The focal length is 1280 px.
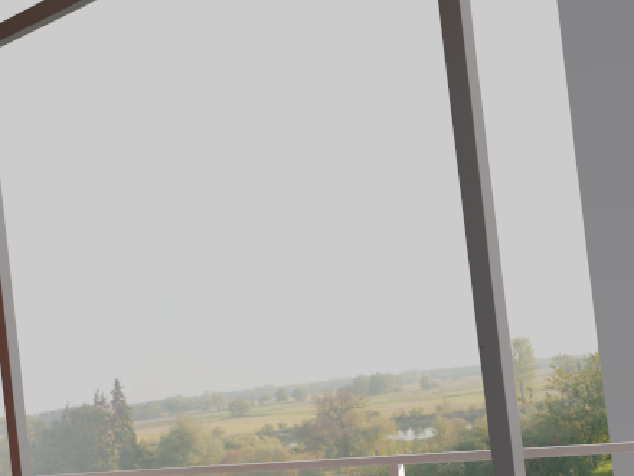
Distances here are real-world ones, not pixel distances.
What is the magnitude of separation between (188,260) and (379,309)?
3.34 meters

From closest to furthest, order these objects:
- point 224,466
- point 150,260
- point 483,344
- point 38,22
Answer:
point 483,344 → point 38,22 → point 224,466 → point 150,260

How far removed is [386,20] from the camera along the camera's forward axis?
22.3 m

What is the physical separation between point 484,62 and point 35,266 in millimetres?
8407

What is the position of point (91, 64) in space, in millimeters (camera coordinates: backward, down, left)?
(-21592, -2887, 3774)

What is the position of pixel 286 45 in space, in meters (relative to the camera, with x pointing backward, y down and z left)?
(-22.05, -3.24, 0.53)

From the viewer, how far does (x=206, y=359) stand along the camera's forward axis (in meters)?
21.2

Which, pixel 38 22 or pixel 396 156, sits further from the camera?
pixel 396 156

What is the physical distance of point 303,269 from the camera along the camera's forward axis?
70.9 feet

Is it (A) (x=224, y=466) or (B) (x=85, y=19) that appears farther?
(B) (x=85, y=19)

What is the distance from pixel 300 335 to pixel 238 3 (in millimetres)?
5705

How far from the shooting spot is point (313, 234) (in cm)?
2169

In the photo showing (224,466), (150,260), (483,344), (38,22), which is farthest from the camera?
(150,260)

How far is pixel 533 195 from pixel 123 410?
25.9 ft

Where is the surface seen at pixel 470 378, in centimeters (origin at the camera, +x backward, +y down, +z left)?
(-2171, 239, -261)

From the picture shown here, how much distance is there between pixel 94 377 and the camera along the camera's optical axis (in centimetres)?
2093

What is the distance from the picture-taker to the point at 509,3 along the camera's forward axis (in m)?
22.6

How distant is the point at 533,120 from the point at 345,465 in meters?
19.2

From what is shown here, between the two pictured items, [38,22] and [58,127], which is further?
[58,127]

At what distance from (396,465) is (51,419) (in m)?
17.9

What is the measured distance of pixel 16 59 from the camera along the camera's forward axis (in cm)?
2143

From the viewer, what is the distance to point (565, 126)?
22486 mm

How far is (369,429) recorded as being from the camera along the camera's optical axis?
21382 mm
